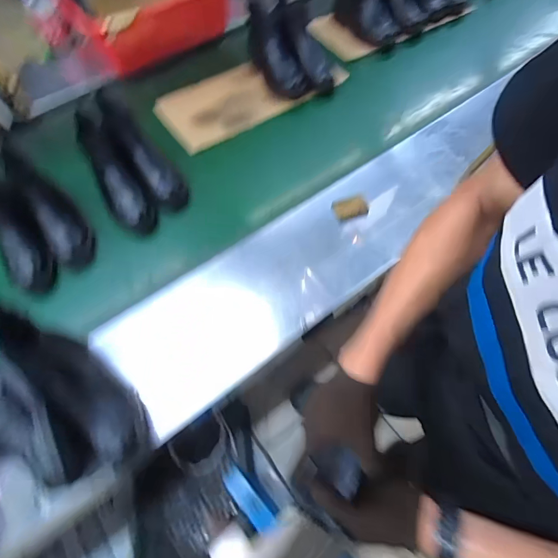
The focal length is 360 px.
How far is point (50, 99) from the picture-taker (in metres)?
0.96

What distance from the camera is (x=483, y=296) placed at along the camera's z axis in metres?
0.29

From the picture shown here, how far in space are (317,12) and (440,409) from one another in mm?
1395

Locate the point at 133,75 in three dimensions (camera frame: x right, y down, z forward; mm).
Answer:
(-471, -658, 1151)

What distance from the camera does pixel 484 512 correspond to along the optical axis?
14.85 inches

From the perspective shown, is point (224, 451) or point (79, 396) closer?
point (79, 396)

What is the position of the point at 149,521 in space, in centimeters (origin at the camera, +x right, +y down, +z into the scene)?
(-34.6, 65.0, 95.1)

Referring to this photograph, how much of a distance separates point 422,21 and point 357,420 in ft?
4.16

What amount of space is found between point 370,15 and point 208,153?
0.63 meters

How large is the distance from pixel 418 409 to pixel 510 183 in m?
0.27

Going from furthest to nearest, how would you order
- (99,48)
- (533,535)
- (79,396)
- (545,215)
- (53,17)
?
1. (99,48)
2. (53,17)
3. (79,396)
4. (533,535)
5. (545,215)

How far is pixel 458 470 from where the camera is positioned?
0.39m

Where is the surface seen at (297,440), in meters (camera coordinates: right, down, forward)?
(0.066, 0.564, 1.242)

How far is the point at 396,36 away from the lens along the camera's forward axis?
1.11 meters

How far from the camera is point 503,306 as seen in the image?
27.1 centimetres

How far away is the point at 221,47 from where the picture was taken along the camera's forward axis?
3.978 ft

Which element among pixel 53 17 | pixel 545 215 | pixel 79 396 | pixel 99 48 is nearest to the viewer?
pixel 545 215

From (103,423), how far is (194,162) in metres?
0.64

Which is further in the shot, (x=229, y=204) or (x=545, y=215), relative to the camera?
(x=229, y=204)

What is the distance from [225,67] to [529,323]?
137.6cm

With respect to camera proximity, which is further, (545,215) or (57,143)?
(57,143)

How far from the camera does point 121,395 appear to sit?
0.56m

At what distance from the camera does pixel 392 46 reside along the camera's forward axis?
1101 millimetres
